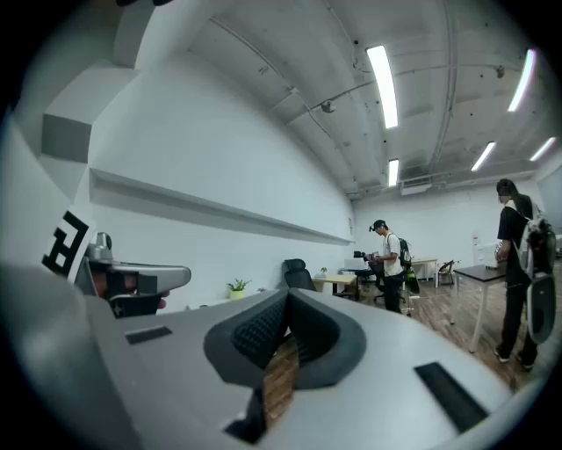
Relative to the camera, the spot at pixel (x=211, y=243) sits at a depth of 0.95 m.
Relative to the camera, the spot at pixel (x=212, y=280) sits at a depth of 0.90 m.
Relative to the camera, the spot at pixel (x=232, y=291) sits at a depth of 0.93 m.
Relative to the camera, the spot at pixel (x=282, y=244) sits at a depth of 1.62 m.
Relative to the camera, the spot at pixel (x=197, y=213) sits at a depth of 0.90 m.
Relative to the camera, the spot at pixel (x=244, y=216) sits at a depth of 1.25 m.
